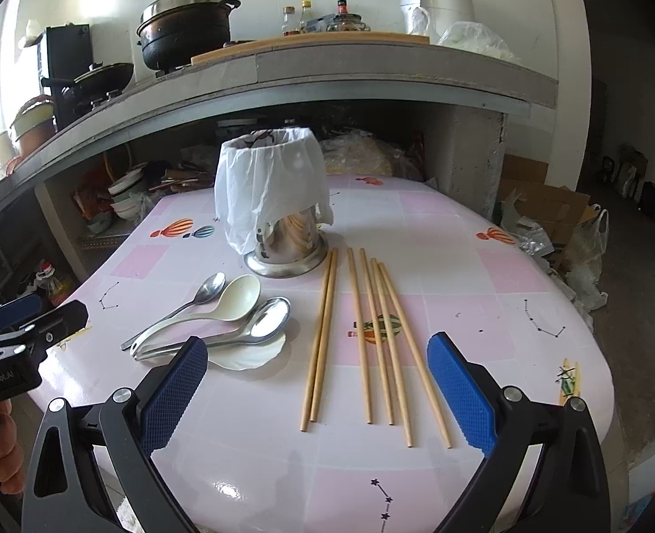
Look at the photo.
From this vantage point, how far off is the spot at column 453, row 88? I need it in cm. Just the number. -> 40.4
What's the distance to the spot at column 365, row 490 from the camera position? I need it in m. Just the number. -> 0.147
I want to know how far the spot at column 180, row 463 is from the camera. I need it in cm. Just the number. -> 15.5
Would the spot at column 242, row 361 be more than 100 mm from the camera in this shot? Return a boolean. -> true
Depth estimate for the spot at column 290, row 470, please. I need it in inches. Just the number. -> 6.4
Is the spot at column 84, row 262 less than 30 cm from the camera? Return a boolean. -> false
